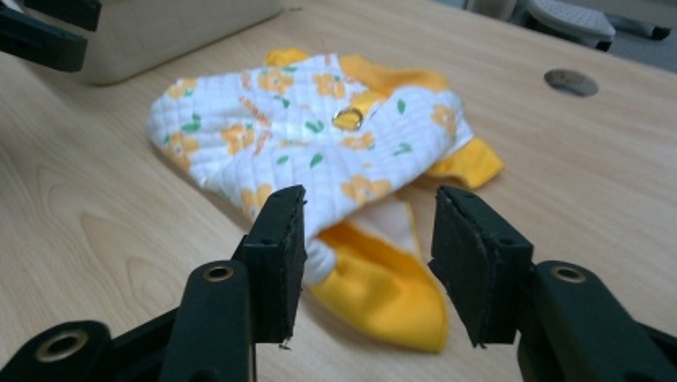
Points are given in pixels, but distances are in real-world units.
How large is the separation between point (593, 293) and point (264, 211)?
0.069 m

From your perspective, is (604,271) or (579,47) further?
(579,47)

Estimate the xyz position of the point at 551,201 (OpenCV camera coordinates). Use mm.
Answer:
(147, 7, 242)

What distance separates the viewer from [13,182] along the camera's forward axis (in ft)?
0.832

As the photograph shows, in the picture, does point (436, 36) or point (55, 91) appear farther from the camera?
point (436, 36)

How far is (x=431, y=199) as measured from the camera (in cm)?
24.3

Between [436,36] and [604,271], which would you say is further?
[436,36]

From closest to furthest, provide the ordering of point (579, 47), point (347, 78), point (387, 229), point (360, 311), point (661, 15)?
point (360, 311) < point (387, 229) < point (347, 78) < point (579, 47) < point (661, 15)

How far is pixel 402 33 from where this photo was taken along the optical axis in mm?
408

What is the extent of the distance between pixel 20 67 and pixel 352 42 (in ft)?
1.130

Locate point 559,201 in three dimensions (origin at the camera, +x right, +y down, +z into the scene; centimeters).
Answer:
(15.3, 0.7, 24.2)

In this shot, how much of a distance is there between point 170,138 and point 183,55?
172mm

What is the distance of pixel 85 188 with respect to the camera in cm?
25.0

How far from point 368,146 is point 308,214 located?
79mm

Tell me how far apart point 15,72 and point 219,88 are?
25.3 centimetres

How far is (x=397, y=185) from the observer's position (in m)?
0.204

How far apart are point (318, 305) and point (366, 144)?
0.110 meters

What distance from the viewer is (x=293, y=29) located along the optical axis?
41.3 centimetres

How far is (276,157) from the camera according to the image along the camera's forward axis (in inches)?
8.27

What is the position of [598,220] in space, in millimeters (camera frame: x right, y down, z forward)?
(172, 20, 231)

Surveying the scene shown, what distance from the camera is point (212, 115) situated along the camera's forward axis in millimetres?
251

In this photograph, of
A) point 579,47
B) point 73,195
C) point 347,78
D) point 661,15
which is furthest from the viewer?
point 661,15

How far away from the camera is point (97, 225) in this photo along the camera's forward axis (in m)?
0.229
